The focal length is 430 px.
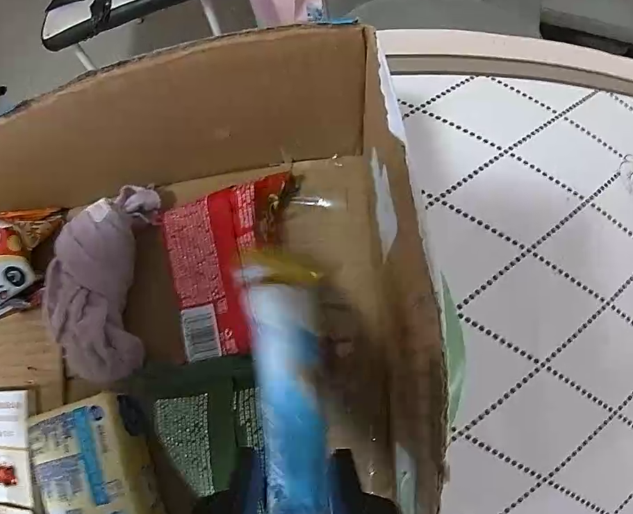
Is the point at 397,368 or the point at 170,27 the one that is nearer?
the point at 397,368

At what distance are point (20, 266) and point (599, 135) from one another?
390 mm

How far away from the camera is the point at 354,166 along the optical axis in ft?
0.81

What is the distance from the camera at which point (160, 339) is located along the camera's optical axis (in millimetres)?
229

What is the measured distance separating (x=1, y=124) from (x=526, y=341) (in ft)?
0.99

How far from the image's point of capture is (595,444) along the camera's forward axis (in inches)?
7.76

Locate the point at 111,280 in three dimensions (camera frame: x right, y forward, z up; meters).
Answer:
(-0.110, 0.214, -0.009)

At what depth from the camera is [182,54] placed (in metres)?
0.16

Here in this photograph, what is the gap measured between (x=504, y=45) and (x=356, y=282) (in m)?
0.22

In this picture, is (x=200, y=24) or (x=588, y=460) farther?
(x=200, y=24)

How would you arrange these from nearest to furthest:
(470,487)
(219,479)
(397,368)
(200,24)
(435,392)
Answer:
(435,392), (219,479), (397,368), (470,487), (200,24)

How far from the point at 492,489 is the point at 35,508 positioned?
281 millimetres

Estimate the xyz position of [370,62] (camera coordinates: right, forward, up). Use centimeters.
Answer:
(2.2, 16.0, 8.0)

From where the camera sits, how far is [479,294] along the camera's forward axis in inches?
8.96

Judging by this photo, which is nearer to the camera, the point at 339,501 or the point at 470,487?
the point at 339,501

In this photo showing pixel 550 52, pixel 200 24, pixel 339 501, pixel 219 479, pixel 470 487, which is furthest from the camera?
pixel 200 24

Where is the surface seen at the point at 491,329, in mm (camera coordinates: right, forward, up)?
(97, 222, -37)

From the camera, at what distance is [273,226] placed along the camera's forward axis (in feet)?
0.76

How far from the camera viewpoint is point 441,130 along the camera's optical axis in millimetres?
258

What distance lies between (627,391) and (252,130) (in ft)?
0.87

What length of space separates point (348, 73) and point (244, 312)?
4.75 inches

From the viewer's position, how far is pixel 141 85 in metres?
0.17

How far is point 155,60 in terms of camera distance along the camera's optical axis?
0.16 m
